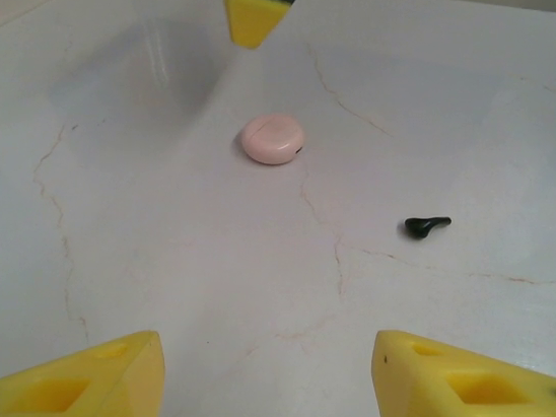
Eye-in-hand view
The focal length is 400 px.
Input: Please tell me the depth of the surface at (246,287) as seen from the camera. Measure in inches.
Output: 9.5 inches
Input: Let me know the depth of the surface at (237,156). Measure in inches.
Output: 12.6 inches
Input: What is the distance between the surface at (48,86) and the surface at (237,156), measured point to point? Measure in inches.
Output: 8.7 inches
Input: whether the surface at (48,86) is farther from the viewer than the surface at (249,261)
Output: yep
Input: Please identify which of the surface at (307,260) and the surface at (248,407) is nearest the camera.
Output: the surface at (248,407)
